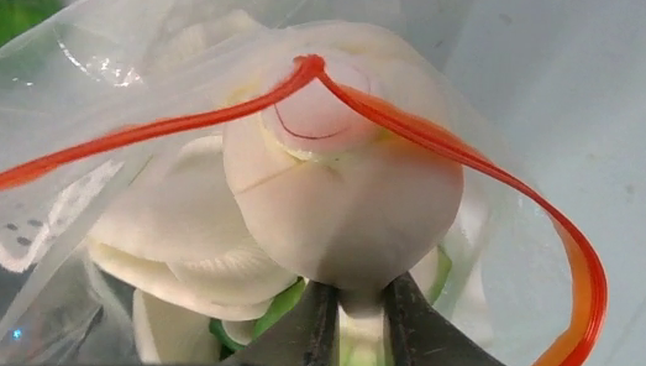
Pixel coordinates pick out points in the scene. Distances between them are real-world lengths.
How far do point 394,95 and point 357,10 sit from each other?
20.4cm

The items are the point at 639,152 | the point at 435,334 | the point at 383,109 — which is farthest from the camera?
the point at 639,152

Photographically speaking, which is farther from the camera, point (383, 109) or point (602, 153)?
point (602, 153)

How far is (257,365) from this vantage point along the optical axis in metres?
0.079

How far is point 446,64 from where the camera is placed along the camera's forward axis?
0.290 meters

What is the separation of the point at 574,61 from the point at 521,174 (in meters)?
0.062

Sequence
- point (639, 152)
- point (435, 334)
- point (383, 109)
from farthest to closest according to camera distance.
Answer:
1. point (639, 152)
2. point (383, 109)
3. point (435, 334)

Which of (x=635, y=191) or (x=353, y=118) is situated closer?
(x=353, y=118)

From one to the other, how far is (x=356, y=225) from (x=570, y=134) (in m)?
0.190

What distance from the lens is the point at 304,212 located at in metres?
0.119

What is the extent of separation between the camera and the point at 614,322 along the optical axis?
0.829 ft

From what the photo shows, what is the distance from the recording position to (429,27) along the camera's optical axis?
0.965ft

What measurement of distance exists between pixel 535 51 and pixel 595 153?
61 mm

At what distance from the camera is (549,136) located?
0.266m

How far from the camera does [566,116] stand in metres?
0.263

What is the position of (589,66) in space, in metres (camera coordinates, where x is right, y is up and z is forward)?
(0.133, 0.058, 0.258)

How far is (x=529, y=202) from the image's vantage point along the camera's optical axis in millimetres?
272

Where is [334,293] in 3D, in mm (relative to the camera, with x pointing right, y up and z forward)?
(3, -25, 118)

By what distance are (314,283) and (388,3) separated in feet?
0.735

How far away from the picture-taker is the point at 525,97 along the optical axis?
27.1 cm

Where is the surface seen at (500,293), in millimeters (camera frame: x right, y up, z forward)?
(96, -60, 278)

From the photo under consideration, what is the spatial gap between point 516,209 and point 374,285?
180 mm

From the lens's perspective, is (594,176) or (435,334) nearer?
(435,334)
